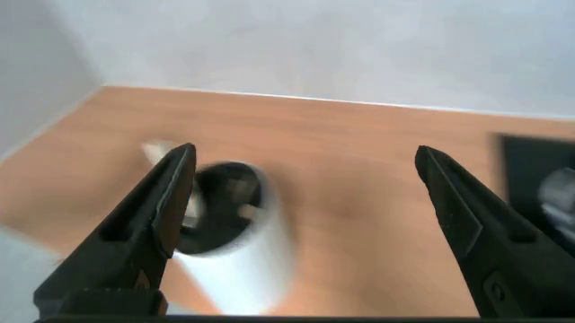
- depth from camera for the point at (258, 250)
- 368 millimetres.
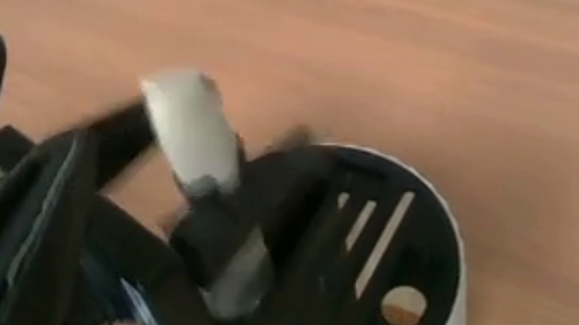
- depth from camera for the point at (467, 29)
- 700 millimetres.
